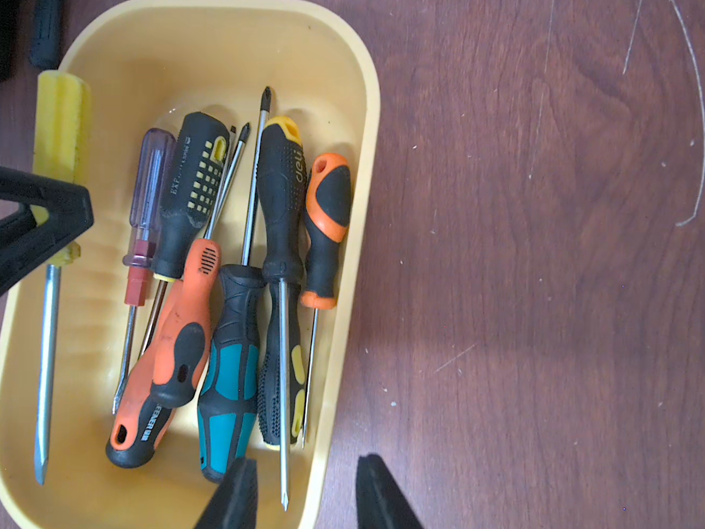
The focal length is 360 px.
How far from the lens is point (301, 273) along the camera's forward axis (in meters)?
0.184

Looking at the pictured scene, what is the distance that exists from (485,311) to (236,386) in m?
0.138

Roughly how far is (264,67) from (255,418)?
180 millimetres

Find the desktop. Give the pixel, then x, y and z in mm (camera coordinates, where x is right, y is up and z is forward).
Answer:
(591, 348), at (122, -41, 202)

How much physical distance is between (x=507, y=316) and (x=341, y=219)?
10.3cm

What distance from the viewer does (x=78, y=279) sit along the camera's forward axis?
0.188 m

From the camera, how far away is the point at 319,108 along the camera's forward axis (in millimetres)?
216

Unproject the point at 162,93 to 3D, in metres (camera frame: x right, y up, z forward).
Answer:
(-0.117, 0.097, 0.208)

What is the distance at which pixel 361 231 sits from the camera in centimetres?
14.7

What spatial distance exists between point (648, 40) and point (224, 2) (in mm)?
224

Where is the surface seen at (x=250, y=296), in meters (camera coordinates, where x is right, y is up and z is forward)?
(-0.057, -0.016, 0.189)

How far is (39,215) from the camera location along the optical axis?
0.119 m

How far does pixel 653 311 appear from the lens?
0.203m

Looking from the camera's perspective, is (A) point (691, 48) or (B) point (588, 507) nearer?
(B) point (588, 507)

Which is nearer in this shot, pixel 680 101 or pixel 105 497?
pixel 105 497

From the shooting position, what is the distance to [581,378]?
0.658 feet

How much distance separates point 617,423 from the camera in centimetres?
19.8
